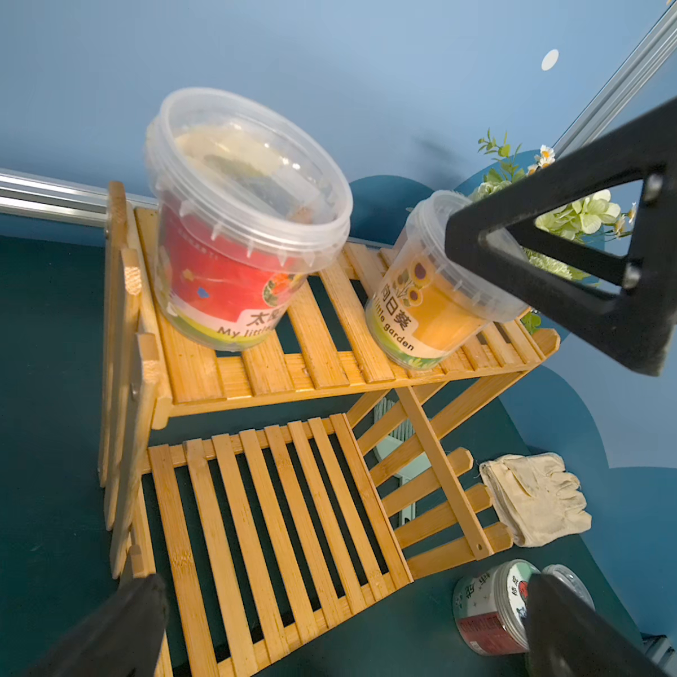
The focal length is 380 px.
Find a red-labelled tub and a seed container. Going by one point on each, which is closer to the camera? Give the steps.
Red-labelled tub: pixel (232, 234), depth ≈ 11.0 cm
Seed container: pixel (431, 311), depth ≈ 17.3 cm
Comparison: 11.0 < 17.3
Closer: red-labelled tub
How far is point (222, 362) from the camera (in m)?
0.16
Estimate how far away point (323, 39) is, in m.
0.41
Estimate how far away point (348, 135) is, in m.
0.51
